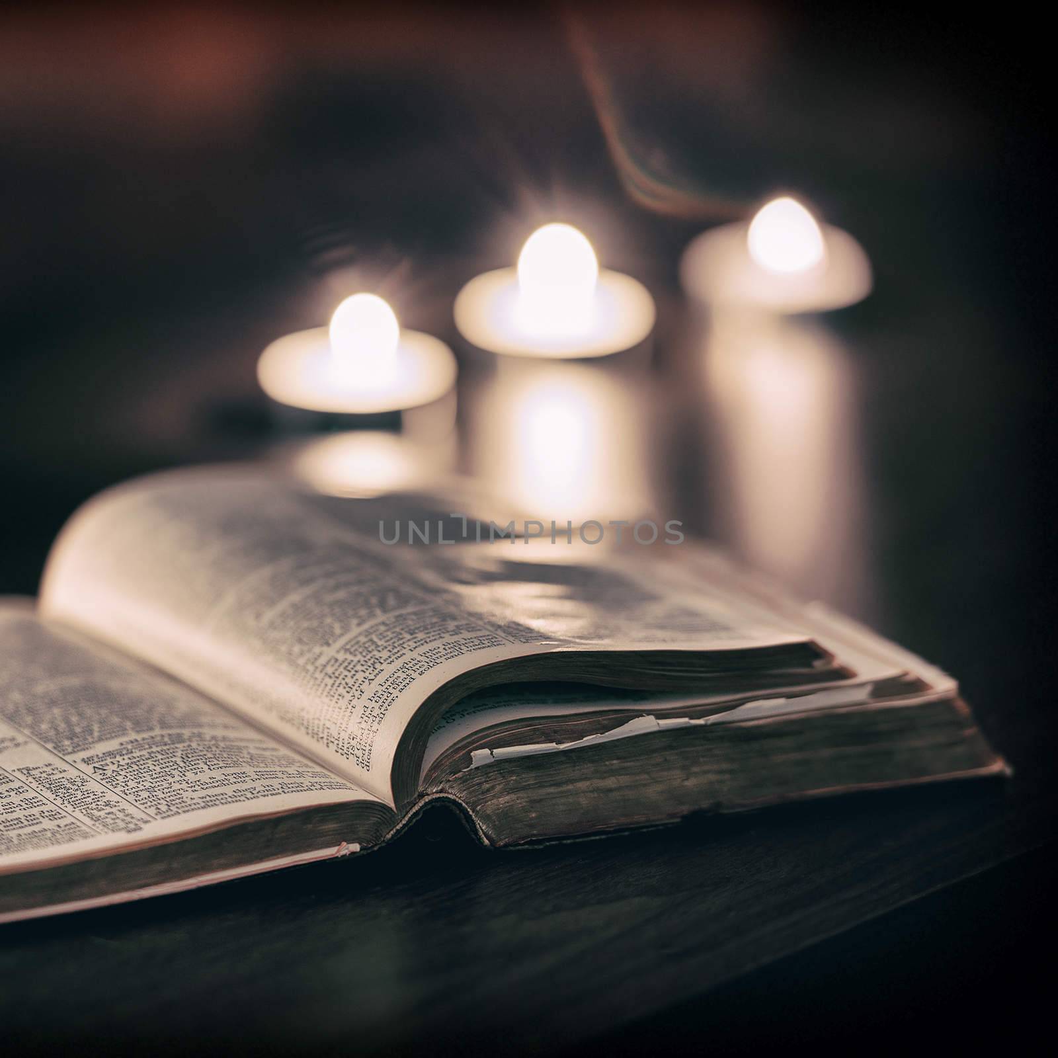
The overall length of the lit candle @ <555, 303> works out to 4.2 cm.
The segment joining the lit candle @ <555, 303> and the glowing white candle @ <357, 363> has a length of 5.3 cm.
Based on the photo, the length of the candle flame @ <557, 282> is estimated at 2.3 cm.
